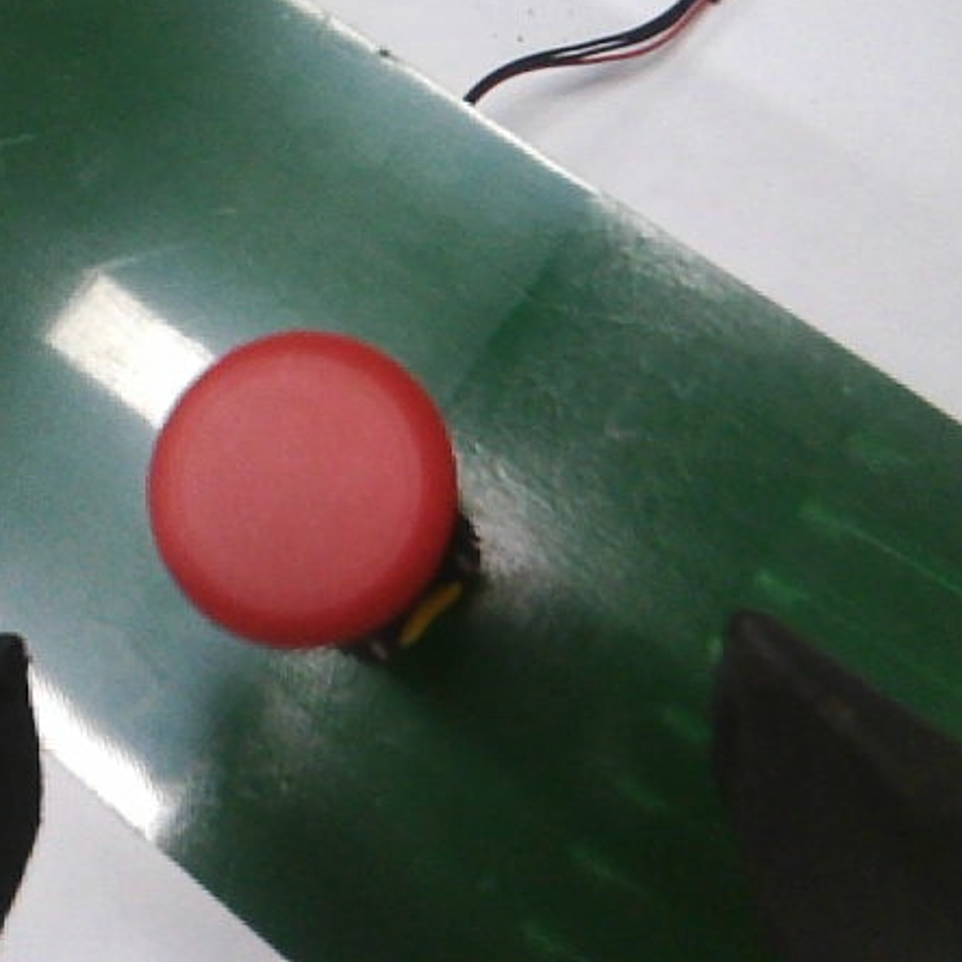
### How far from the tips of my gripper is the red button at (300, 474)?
Roughly 28 mm.

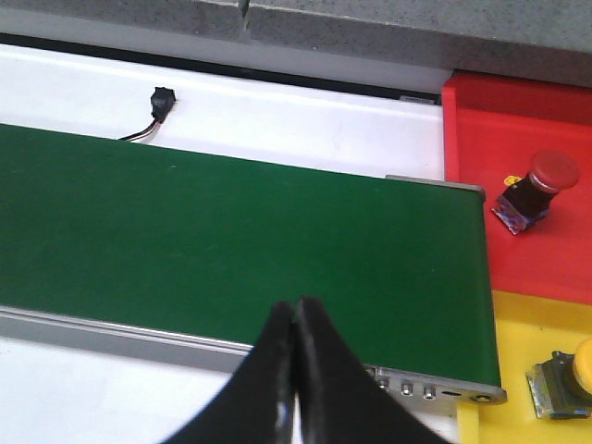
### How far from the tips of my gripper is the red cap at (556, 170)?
Roughly 321 mm.

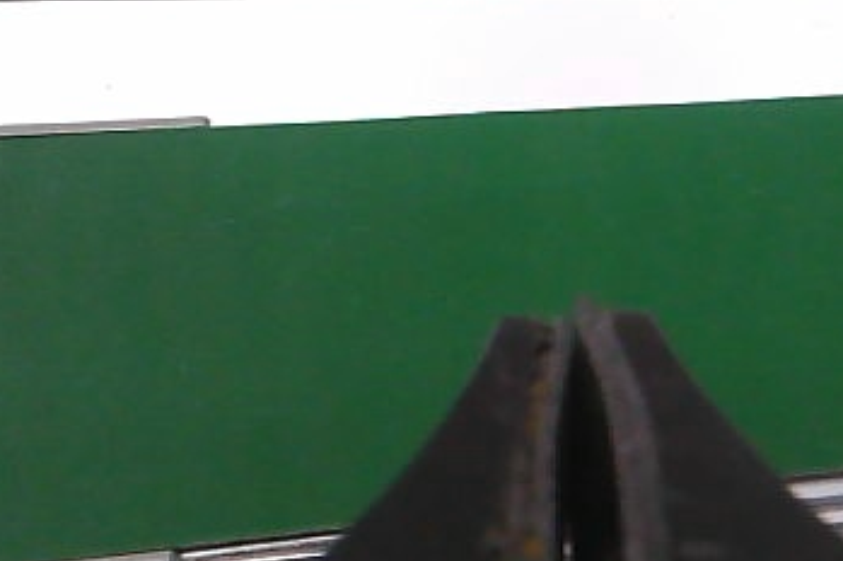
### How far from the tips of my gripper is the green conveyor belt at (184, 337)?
Roughly 230 mm.

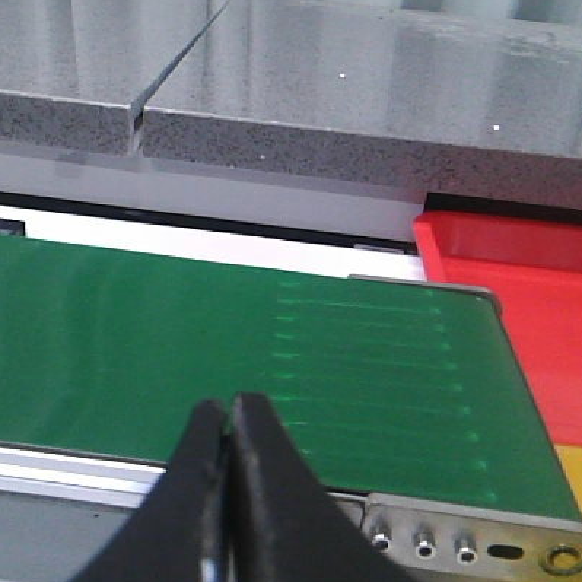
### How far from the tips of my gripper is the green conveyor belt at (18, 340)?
Roughly 214 mm.

